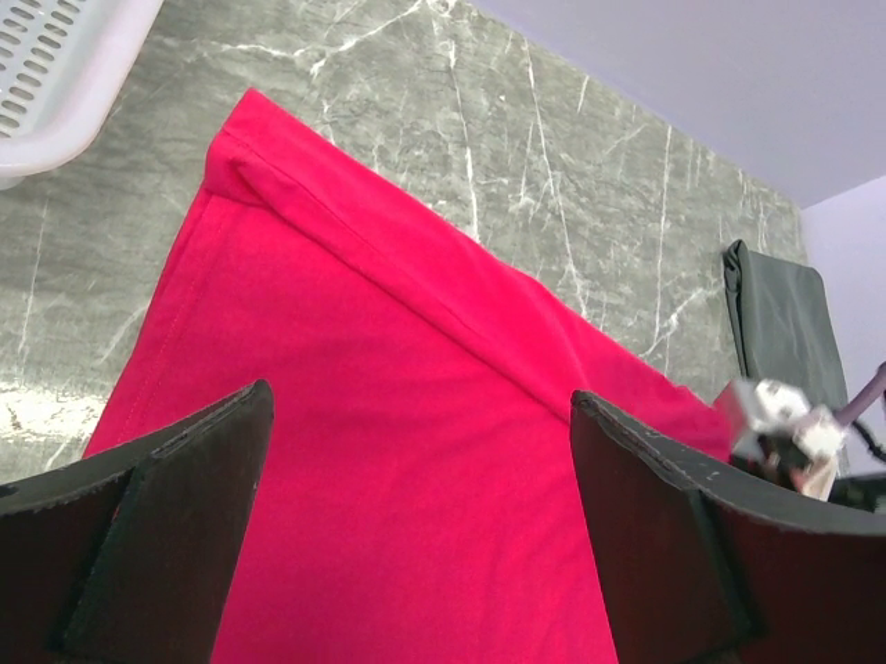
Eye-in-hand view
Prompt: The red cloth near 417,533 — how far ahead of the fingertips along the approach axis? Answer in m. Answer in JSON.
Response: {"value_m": 0.044}

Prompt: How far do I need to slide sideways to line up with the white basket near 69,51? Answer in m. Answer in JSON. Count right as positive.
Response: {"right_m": -0.209}

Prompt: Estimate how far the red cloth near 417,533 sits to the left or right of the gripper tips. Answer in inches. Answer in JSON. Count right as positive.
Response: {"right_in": -0.4}

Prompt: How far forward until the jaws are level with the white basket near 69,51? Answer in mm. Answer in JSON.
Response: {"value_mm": 235}

